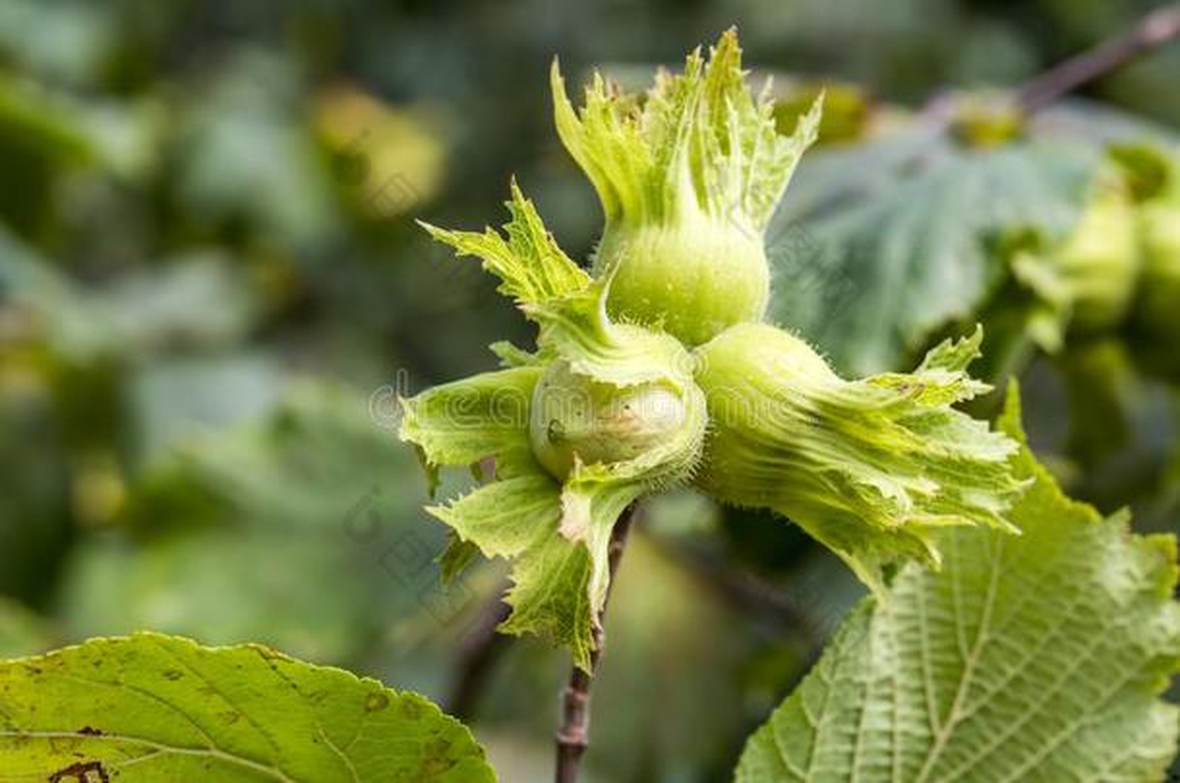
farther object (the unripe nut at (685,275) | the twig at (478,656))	the twig
